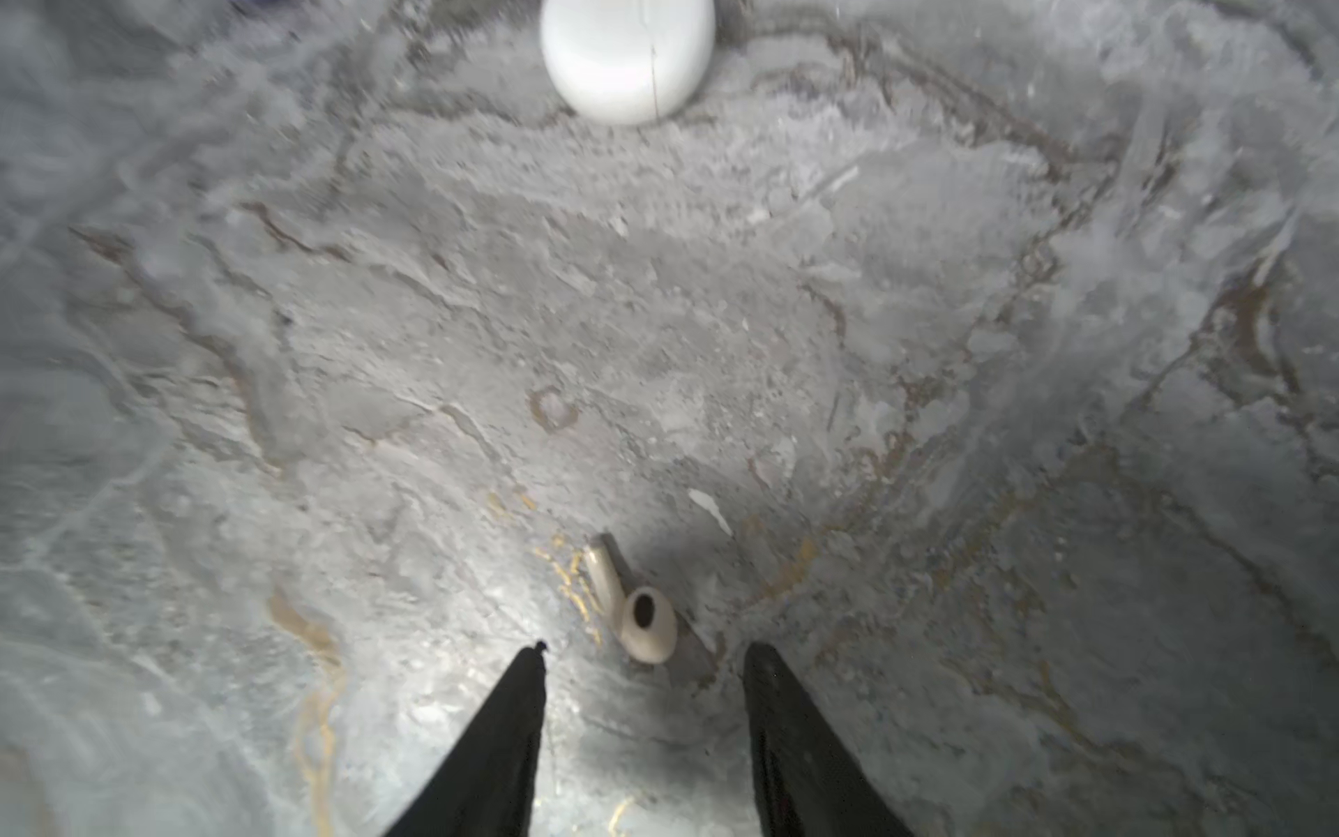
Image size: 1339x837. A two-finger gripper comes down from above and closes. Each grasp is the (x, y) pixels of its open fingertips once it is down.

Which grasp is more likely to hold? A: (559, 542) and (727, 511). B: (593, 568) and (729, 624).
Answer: B

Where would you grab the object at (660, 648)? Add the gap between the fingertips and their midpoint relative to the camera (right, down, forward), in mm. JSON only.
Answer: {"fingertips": [[587, 620], [721, 614]], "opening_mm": 34, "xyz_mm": [2, 50, 119]}

